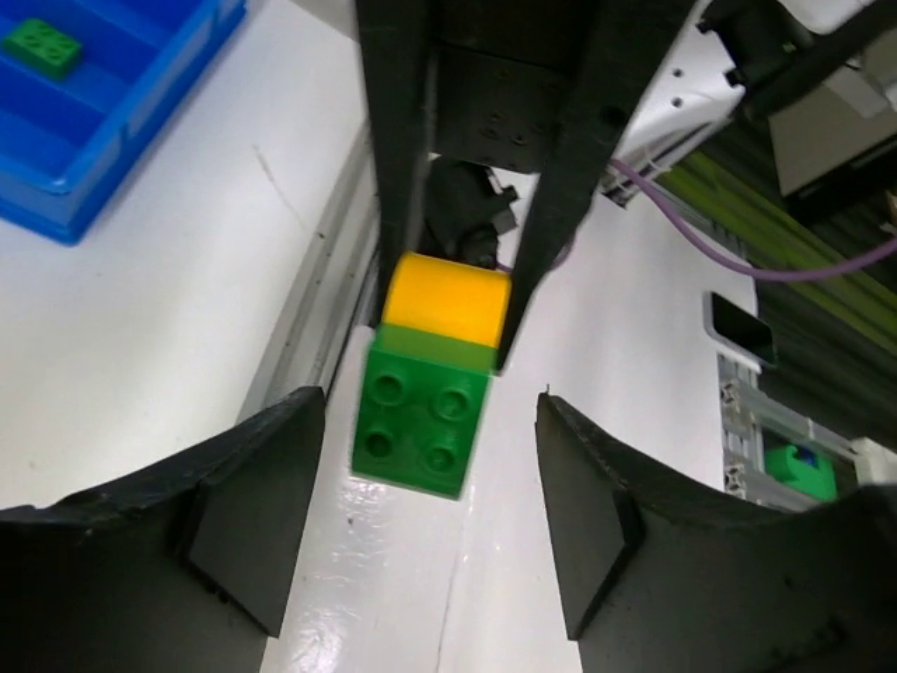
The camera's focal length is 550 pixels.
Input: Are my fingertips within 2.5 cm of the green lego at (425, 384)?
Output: yes
